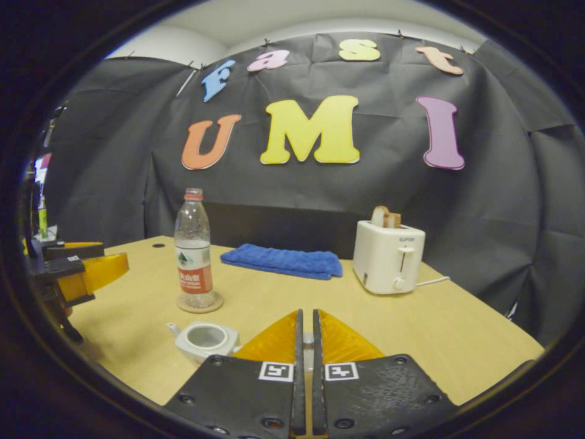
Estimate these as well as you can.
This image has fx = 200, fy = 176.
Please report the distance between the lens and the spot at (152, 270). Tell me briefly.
Maybe 17.6 in.
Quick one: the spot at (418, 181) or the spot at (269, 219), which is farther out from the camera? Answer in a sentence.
The spot at (269, 219) is more distant.
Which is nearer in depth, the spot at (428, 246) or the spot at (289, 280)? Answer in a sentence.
The spot at (289, 280) is closest.
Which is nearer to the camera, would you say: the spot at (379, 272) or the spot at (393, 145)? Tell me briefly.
Closer: the spot at (379, 272)
